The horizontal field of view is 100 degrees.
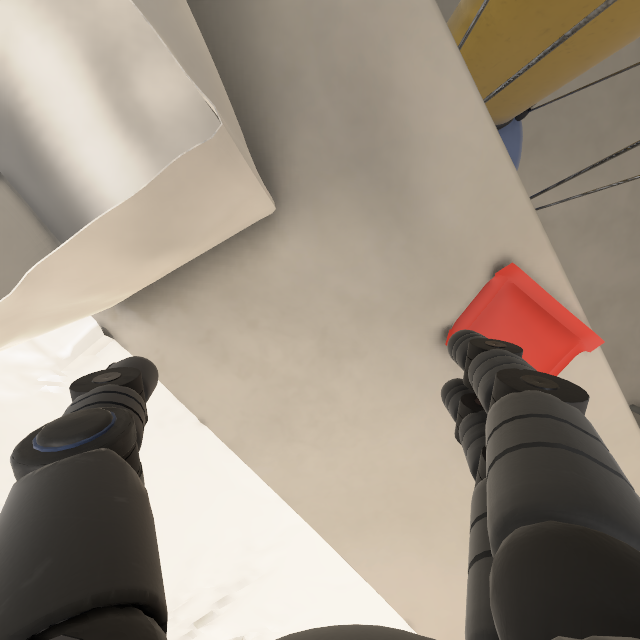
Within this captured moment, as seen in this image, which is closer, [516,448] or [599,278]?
[516,448]

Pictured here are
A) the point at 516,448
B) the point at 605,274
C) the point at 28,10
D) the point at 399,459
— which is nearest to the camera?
the point at 516,448

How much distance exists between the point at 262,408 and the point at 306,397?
0.061m

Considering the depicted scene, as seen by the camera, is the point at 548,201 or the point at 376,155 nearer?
the point at 376,155

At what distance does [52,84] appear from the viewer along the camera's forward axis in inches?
10.08

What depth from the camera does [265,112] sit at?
276mm

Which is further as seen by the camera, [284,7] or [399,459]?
[399,459]

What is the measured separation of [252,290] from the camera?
0.320 meters

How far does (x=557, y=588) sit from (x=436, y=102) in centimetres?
37.7

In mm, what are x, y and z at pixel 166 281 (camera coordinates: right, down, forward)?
(-178, -45, 310)

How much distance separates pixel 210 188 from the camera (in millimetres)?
148

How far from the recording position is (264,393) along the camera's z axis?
353 millimetres

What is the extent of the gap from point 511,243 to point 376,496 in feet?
1.310

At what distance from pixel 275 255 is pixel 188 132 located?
149 mm

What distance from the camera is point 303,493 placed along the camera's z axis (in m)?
0.397

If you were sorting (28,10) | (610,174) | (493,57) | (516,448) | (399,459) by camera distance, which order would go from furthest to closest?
(610,174) → (493,57) → (399,459) → (28,10) → (516,448)

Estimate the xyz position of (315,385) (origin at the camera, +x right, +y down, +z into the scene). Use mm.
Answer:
(-6, 87, 355)

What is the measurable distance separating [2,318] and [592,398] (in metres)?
0.624

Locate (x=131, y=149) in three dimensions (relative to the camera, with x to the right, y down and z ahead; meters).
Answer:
(-0.194, -0.175, 0.275)

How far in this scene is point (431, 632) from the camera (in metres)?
0.493

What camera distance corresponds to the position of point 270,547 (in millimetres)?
416

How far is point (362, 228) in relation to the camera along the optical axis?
1.020 ft

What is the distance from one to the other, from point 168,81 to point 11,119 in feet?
0.506
